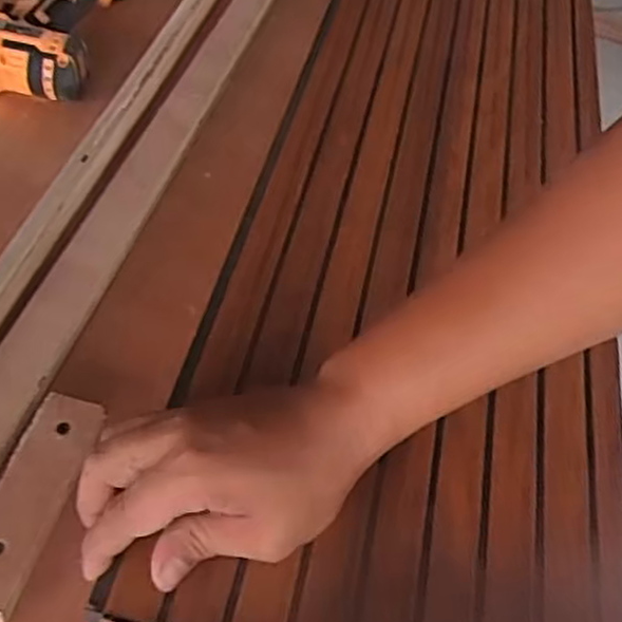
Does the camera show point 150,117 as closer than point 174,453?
No

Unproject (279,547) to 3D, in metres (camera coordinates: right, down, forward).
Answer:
(-0.015, 0.112, 0.366)

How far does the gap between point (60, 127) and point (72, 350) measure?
0.825 ft

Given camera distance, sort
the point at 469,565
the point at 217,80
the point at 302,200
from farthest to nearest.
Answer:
the point at 217,80 > the point at 302,200 > the point at 469,565

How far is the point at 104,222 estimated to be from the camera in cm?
54.3

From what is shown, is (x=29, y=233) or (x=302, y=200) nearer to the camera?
(x=29, y=233)

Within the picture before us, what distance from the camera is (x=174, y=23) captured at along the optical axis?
0.712 meters

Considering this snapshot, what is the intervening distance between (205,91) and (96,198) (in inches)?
7.30

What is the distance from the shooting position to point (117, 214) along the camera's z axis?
552 millimetres

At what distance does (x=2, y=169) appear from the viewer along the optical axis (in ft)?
1.965

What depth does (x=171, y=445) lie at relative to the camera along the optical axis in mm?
362

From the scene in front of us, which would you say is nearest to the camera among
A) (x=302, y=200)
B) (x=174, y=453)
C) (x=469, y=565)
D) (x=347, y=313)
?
(x=174, y=453)

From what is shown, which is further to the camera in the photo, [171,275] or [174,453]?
[171,275]

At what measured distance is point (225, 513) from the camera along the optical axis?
362mm

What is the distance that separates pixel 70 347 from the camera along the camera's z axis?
0.487m

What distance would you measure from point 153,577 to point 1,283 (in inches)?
8.82

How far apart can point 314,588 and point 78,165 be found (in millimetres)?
356

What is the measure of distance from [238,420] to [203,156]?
0.322m

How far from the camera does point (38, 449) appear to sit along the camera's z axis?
16.99 inches

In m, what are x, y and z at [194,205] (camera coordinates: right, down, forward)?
(-0.093, -0.084, 0.601)

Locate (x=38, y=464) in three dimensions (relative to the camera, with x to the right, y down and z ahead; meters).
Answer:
(-0.154, 0.086, 0.427)

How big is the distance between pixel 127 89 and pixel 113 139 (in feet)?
0.236

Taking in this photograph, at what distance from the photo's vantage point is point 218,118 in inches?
26.13
